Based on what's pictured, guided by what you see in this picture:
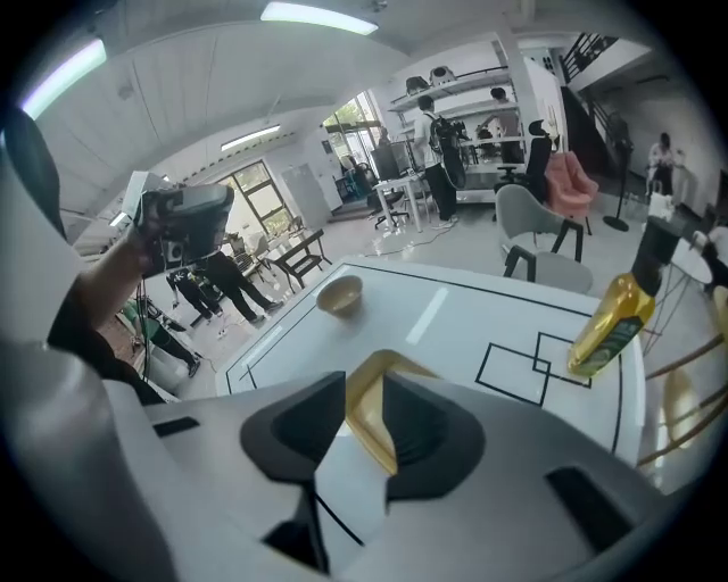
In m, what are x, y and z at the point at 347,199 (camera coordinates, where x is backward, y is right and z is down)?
(-5.363, -0.485, -2.920)

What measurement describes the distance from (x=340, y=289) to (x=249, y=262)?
356.6 centimetres

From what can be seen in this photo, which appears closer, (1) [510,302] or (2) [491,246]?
(1) [510,302]

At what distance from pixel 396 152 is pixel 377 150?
0.26m

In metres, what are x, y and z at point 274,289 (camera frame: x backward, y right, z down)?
(-2.768, -1.509, 0.052)

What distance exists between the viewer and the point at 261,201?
4143 millimetres

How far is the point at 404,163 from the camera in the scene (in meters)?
2.01

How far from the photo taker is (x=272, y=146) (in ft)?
11.64

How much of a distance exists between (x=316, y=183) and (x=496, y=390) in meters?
5.54

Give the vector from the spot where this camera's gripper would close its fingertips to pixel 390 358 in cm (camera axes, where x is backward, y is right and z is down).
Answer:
(-12.9, 4.9, 5.2)

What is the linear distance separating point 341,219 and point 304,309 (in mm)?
4565

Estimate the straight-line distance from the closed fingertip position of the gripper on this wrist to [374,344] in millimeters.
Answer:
208

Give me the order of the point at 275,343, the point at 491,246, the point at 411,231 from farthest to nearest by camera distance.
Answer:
the point at 411,231 > the point at 491,246 > the point at 275,343

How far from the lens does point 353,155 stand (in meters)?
4.65

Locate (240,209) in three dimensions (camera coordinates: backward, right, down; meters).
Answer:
(-3.796, -3.255, -2.059)

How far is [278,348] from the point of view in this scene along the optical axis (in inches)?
15.31

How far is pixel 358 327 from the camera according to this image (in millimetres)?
350

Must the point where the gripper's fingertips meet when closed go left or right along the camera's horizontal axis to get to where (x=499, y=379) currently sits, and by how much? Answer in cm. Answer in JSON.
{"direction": "right", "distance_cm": 19.4}

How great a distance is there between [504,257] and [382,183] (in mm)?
2114

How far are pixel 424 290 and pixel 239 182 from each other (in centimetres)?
545.6

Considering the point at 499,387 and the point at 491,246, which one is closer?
the point at 499,387

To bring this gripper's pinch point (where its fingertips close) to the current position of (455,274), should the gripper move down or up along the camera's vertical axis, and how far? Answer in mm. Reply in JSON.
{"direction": "up", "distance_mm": 79}

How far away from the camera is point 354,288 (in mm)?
416

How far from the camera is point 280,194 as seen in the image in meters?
4.43

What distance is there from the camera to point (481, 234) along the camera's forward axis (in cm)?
175.2

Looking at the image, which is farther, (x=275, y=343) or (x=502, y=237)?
(x=502, y=237)

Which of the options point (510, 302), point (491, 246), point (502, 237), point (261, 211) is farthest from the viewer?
point (261, 211)
